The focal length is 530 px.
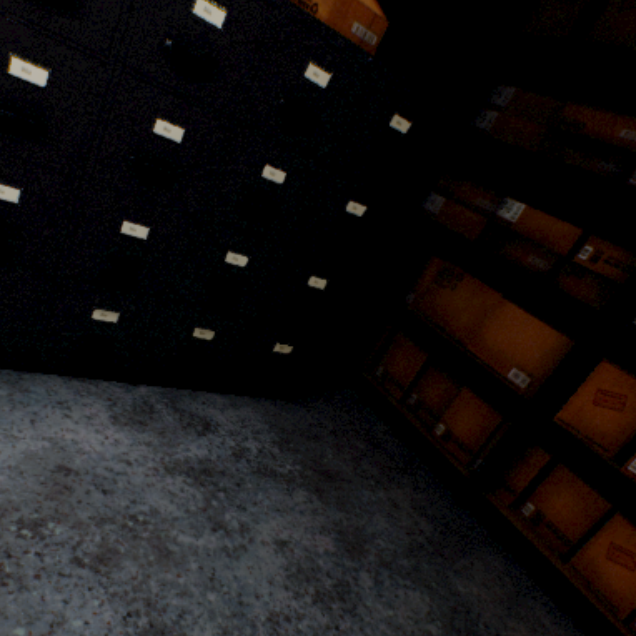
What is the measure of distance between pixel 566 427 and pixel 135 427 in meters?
1.62

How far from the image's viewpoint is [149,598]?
116cm

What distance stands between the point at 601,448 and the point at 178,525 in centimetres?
158

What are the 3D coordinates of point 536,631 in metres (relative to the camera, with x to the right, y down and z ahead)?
(0.73, 1.07, 1.82)

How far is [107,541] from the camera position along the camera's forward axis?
1243 millimetres

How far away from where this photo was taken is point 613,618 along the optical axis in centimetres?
191

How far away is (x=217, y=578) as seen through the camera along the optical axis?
4.33ft

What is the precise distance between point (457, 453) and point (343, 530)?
0.91m

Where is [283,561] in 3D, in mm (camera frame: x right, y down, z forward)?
(-105, 725, 1504)

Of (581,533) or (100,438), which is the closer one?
(100,438)

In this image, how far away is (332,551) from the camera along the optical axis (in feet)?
5.43

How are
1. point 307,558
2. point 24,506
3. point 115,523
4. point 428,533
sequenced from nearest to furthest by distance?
1. point 24,506
2. point 115,523
3. point 307,558
4. point 428,533

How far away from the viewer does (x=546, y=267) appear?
7.93ft

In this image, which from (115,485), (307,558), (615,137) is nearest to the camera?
(115,485)

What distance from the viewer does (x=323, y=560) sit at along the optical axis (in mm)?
1600

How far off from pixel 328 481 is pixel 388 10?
2046 millimetres

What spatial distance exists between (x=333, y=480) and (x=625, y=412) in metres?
1.07

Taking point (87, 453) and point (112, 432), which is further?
point (112, 432)

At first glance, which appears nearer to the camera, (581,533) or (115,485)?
(115,485)

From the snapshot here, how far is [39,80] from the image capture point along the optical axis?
1350 millimetres

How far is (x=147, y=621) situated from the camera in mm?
1105

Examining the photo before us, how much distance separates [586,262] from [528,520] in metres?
1.05

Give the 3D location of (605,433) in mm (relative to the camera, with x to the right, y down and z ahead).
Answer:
(1031, 441, 2087)
